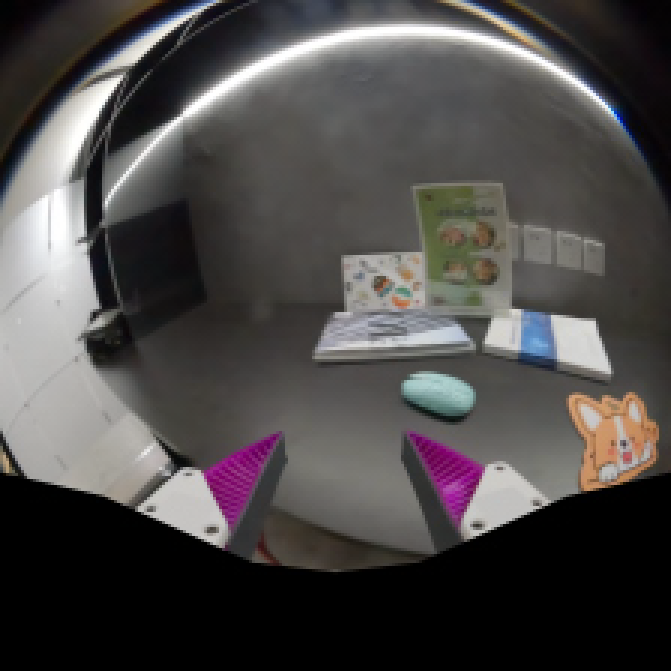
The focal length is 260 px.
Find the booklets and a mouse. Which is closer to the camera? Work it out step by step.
Booklets: at (411, 325), depth ≈ 56.1 cm
Mouse: at (441, 393), depth ≈ 31.7 cm
Comparison: 31.7 < 56.1
Closer to the camera: mouse
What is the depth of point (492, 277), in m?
0.508
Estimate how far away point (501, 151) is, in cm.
41.5
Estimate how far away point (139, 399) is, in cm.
42.0
